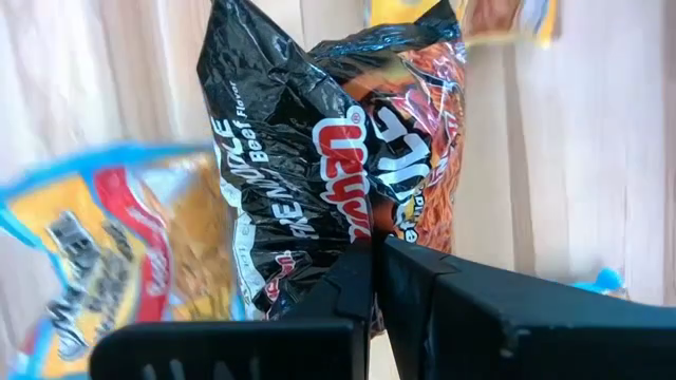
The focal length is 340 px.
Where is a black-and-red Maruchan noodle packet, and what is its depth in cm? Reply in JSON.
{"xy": [327, 147], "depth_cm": 9.5}
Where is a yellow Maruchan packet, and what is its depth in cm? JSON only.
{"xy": [120, 211], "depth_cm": 17.3}
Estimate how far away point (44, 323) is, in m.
0.17
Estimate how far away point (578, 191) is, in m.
0.24
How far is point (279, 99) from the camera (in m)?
0.10
